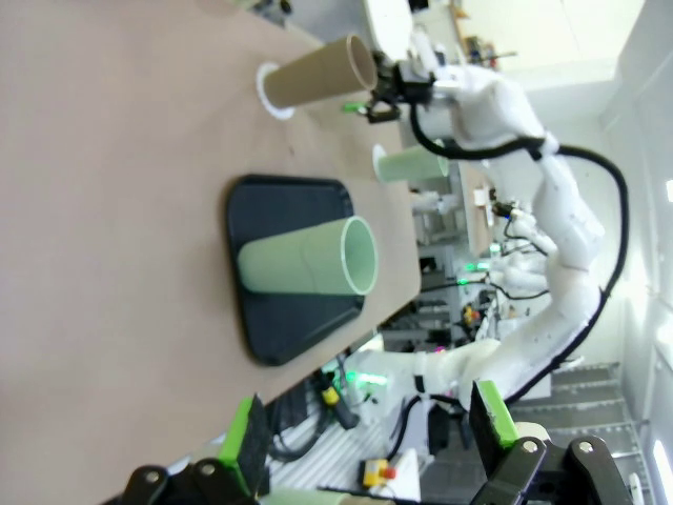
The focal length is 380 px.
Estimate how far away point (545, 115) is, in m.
3.64
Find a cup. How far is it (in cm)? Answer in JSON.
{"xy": [330, 258], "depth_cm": 38.9}
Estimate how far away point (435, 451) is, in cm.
240.6
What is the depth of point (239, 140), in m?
0.50
